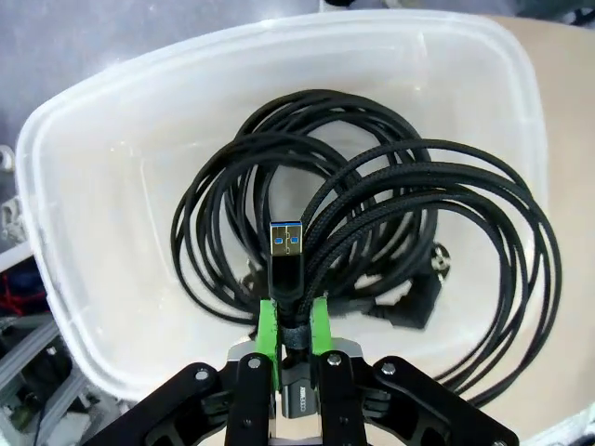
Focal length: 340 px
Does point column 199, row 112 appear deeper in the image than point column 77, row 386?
No
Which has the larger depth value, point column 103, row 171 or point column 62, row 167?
point column 103, row 171
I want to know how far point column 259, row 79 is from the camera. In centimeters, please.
22.3
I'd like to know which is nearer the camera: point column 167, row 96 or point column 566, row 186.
point column 167, row 96
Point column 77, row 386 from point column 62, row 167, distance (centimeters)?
145.2
